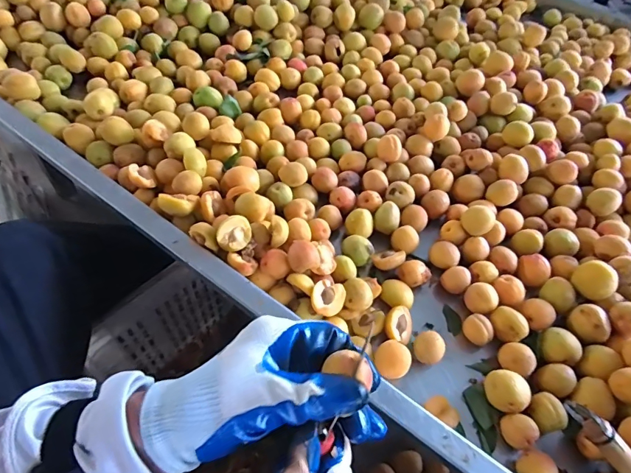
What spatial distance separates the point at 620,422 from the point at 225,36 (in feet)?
2.662

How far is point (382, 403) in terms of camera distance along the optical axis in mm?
396

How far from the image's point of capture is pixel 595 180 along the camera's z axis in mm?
613

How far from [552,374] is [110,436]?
0.433 metres

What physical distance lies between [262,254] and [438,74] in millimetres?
492

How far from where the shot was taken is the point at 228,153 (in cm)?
59.7

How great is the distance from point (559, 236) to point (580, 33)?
0.618 m

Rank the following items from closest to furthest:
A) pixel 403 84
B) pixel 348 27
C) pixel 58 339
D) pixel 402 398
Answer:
1. pixel 402 398
2. pixel 58 339
3. pixel 403 84
4. pixel 348 27

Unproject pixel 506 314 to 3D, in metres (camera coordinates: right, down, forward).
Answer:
(0.223, 0.091, 0.485)

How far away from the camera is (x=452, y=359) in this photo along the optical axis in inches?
19.18

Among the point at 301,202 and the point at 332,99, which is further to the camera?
the point at 332,99

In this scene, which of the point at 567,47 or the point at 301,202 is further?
the point at 567,47

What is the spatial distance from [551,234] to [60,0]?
0.918 m

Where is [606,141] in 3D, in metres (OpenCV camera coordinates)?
(0.452, -0.147, 0.647)

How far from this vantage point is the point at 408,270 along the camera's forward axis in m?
0.524

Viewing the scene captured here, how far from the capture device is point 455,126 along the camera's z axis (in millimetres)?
671

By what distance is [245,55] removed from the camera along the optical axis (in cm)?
75.3

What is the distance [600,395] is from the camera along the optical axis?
1.442 ft

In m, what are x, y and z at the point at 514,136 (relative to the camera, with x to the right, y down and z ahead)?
(0.310, -0.155, 0.647)

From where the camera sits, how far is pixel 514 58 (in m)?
0.763

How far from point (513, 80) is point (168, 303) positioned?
0.714 m

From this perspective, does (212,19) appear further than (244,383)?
Yes

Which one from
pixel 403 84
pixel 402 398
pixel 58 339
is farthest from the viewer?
pixel 403 84
